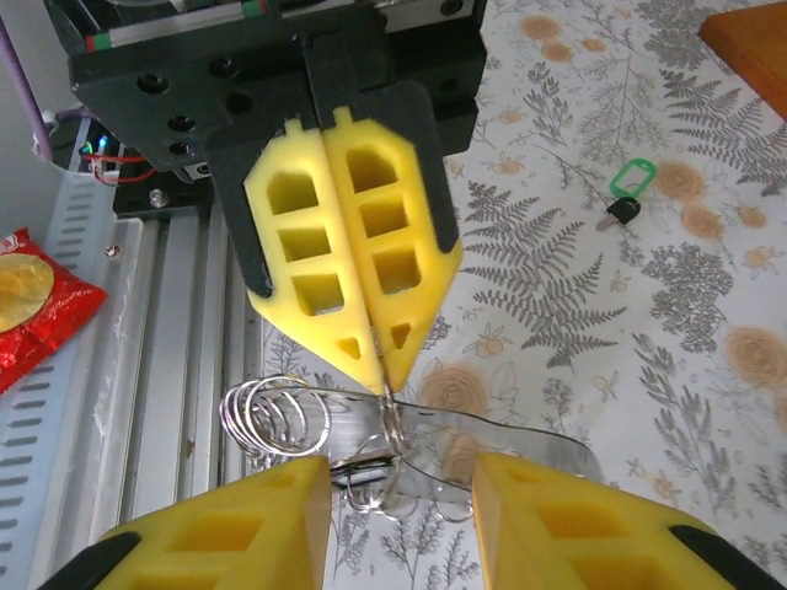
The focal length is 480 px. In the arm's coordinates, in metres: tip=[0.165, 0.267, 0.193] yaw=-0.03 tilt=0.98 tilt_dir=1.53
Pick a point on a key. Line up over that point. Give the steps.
Key: pixel (624, 209)
Spot straight below the gripper: (394, 541)
Error right in the image ≈ 0.171 m
Error up in the image ≈ 0.215 m
Image right, in the arm's axes = (cos(yaw), sin(yaw)) = (cos(-0.03), sin(-0.03)) = (1.000, -0.030)
Image up, in the arm's axes = (-sin(yaw), cos(yaw)) = (0.030, 1.000)
Move = error right × image right + error up × image up = 0.171 × (1.000, -0.030) + 0.215 × (0.030, 1.000) = (0.177, 0.210) m
Target = tip + move = (0.165, 0.267) + (0.177, 0.210) = (0.342, 0.477) m
Length of the move = √(0.177² + 0.210²) = 0.275 m
Lined up before the move (within 0.02 m)? 0.275 ≥ 0.02, so no
